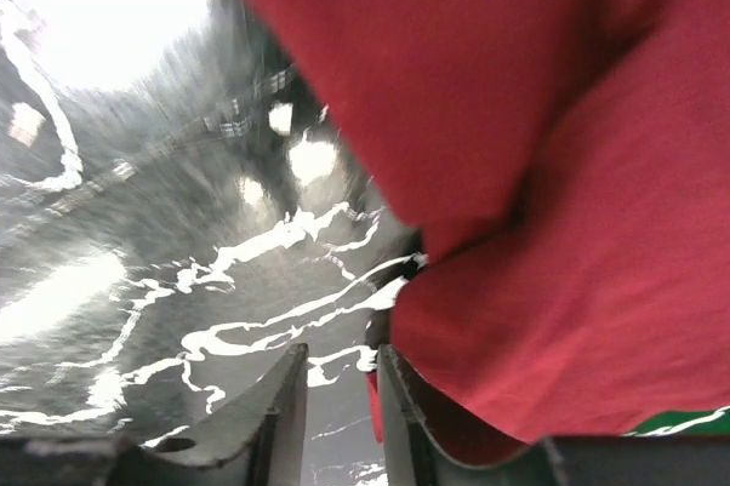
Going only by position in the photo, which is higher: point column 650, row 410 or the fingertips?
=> The fingertips
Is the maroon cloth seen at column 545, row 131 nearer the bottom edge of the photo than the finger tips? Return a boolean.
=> False
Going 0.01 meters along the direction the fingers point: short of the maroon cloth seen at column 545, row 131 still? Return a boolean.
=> True
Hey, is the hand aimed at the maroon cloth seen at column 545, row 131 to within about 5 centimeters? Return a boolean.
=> False
